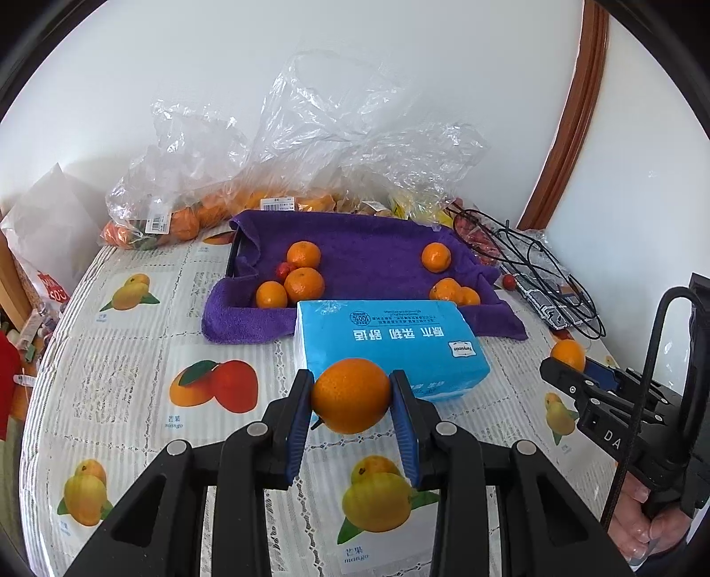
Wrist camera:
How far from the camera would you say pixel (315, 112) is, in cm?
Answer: Roughly 21.5 centimetres
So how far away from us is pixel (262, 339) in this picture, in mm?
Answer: Roughly 241 millimetres
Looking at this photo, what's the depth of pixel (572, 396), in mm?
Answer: Roughly 131 millimetres
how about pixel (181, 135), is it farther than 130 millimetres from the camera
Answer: Yep
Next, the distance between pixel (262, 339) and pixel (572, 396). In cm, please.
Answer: Roughly 25.6 centimetres
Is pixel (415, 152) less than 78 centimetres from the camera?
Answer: Yep
